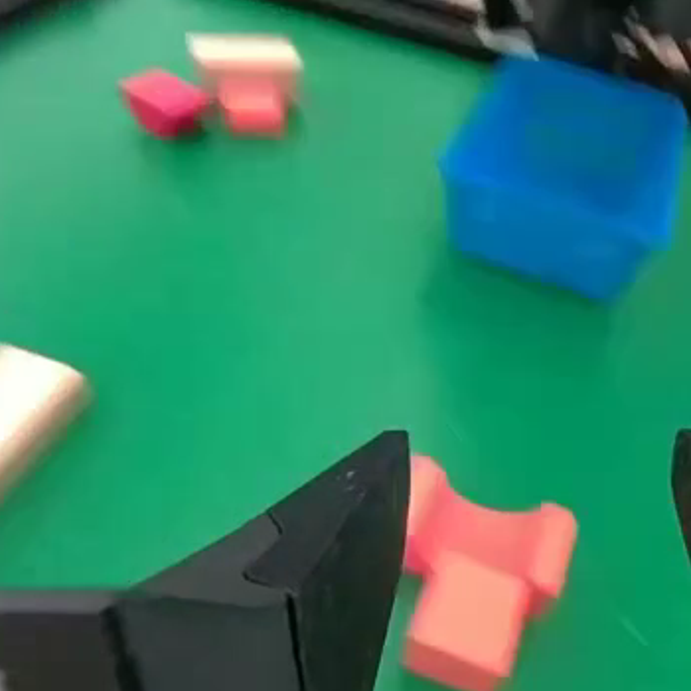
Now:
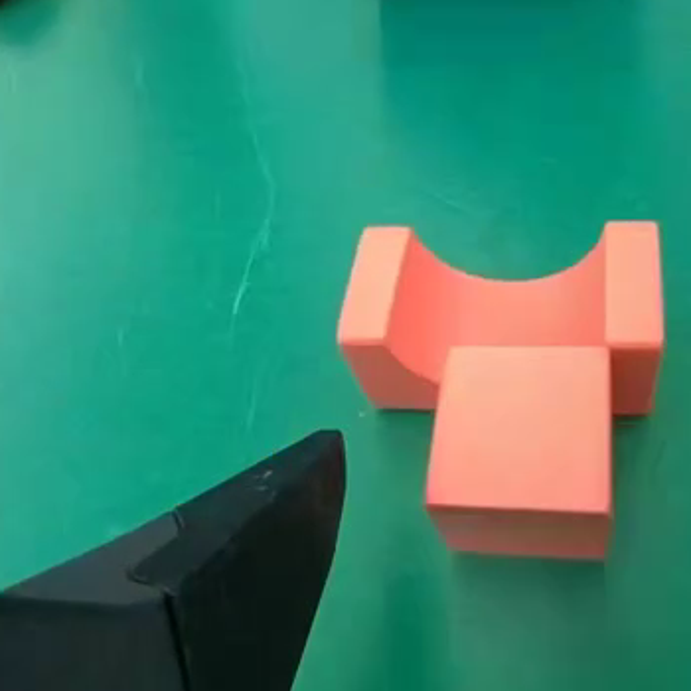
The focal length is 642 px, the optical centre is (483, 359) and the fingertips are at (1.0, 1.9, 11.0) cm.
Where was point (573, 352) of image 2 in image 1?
[508, 576]
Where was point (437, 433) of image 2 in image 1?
[423, 598]
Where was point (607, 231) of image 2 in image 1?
[542, 506]
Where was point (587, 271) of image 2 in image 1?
[527, 531]
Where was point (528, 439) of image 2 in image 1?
[475, 622]
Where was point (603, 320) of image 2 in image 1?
[528, 562]
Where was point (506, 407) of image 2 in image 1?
[468, 601]
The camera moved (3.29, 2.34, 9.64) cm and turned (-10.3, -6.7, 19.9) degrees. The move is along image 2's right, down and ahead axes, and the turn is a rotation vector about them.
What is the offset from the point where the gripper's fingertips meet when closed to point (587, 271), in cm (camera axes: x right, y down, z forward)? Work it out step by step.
Match in image 1: (527, 531)
Lens distortion: small
With the camera's turn undone = (527, 531) rotated by (10.3, 6.7, -19.9) degrees = (636, 378)
Shift in y = 378 - 271 = 107 px
Pixels from centre = 378 - 359 = 19 px
Depth = (focal length * move down - pixels from centre * move ahead) / shift = (642 * 2.34 - 19 * 9.64) / 107 = (1502.28 - 183.16) / 107 = 1319.12 / 107 = 12.3 cm
Right of the camera = (x - centre x) * depth / focal length = (587 - 483) * 12.3 / 642 = 2.0 cm
Down from the camera = (y - centre y) * depth / focal length = (271 - 359) * 12.3 / 642 = -1.7 cm
Offset = (right, down, depth) - fingertips = (2.0, -1.7, 12.3) - (1.0, 1.9, 11.0) = (1.0, -3.6, 1.3) cm
Would the fingertips close on that exact spot? no
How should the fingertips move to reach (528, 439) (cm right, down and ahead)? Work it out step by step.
Match in image 1: (475, 622)
Lens distortion: small
With the camera's turn undone = (475, 622) rotated by (10.3, 6.7, -19.9) degrees = (615, 475)
Shift in x = 615 - 528 = 87 px
Pixels from centre = 615 - 483 = 132 px
Depth = (focal length * move right - pixels from centre * move ahead) / shift = (642 * 3.29 - 132 * 9.64) / 87 = (2112.18 - 1272.48) / 87 = 839.7 / 87 = 9.7 cm
Right of the camera = (x - centre x) * depth / focal length = (528 - 483) * 9.7 / 642 = 0.7 cm
Down from the camera = (y - centre y) * depth / focal length = (439 - 359) * 9.7 / 642 = 1.2 cm
Offset = (right, down, depth) - fingertips = (0.7, 1.2, 9.7) - (1.0, 1.9, 11.0) = (-0.3, -0.7, -1.3) cm
Would the fingertips close on that exact spot? maybe
